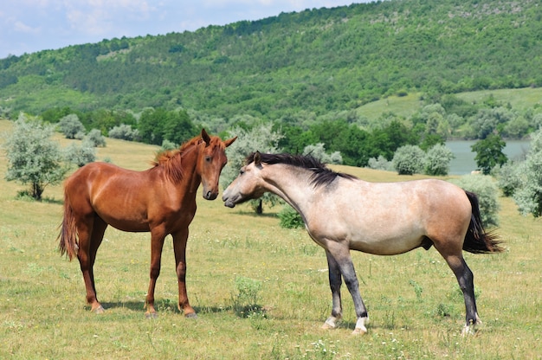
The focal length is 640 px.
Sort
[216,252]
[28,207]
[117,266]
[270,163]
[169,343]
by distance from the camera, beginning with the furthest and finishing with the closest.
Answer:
[28,207] → [216,252] → [117,266] → [270,163] → [169,343]

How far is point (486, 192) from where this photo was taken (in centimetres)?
5025

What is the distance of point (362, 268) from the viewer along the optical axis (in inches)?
754

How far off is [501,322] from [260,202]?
39752 millimetres

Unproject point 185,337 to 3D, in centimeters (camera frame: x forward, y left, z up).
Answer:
(997, 134, -248)

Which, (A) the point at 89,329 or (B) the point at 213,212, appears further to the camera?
(B) the point at 213,212

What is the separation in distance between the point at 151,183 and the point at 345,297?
5124mm

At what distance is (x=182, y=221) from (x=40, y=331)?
3.08 meters

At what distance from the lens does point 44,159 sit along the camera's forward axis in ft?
165

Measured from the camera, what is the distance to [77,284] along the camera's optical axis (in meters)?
15.4

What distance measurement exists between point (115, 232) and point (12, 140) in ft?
72.1

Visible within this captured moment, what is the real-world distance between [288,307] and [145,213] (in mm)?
3487

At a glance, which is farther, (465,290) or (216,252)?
(216,252)

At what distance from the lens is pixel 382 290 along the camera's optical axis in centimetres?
1541

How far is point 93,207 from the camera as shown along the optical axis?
40.9 ft

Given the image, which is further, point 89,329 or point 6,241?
point 6,241

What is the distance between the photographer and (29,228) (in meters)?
31.7

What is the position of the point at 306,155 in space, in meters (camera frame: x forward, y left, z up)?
(11.48, -0.65, 0.45)

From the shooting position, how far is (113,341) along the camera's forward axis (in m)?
9.51

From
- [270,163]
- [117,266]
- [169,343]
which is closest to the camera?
[169,343]

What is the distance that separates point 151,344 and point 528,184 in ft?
139

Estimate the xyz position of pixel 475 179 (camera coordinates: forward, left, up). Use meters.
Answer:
(52.53, -16.93, 0.04)

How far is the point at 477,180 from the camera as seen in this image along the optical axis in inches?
2055
